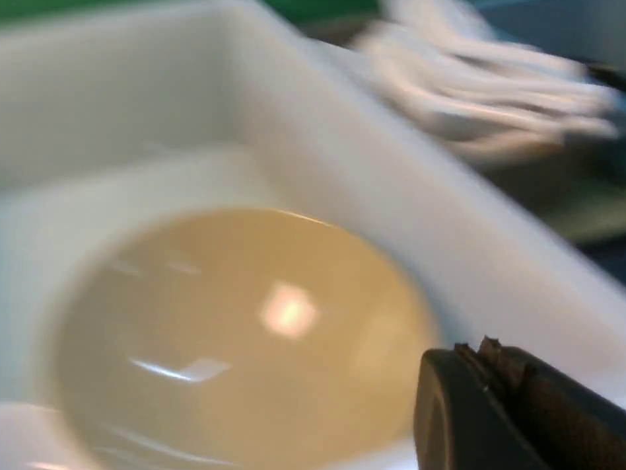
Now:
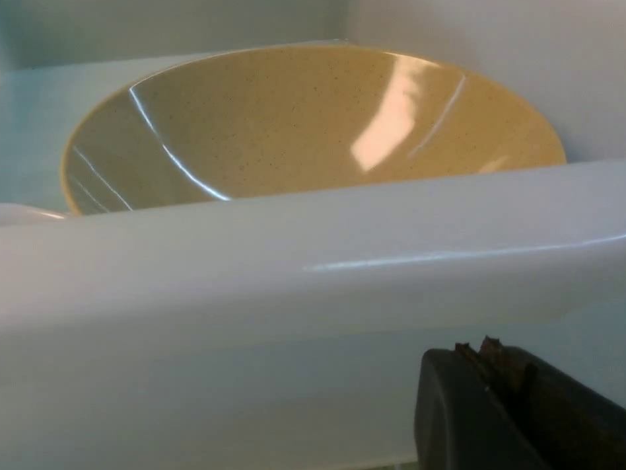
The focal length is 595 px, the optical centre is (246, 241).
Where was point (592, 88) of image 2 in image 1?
[452, 258]
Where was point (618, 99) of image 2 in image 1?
[470, 273]
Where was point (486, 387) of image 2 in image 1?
on the gripper
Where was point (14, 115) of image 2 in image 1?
out of view
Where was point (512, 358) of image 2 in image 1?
on the gripper
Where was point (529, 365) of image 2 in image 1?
on the gripper
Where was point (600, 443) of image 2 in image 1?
on the gripper
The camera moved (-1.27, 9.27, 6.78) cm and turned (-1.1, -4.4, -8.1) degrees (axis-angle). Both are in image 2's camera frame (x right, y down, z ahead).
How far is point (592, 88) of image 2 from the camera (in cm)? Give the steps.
In image 1: (452, 258)
Lens distortion: small
With the camera's turn undone = (452, 258) rotated by (1.1, 4.4, 8.1) degrees = (500, 280)
Disparity in y = 280 - 88 = 192 px
Pixels from centre = 280 - 241 = 39 px
Depth = (focal length · move down - pixels from centre · move ahead) / disparity = (595 · 9.27 - 39 · 6.78) / 192 = (5515.65 - 264.42) / 192 = 5251.23 / 192 = 27.4 cm
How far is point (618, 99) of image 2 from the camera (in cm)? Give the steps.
In image 1: (470, 273)
Lens distortion: small
With the camera's turn undone = (470, 273) rotated by (1.1, 4.4, 8.1) degrees = (517, 298)
Disparity in y = 298 - 99 = 199 px
Pixels from centre = 298 - 241 = 57 px
Depth = (focal length · move down - pixels from centre · move ahead) / disparity = (595 · 9.27 - 57 · 6.78) / 199 = (5515.65 - 386.46) / 199 = 5129.19 / 199 = 25.8 cm
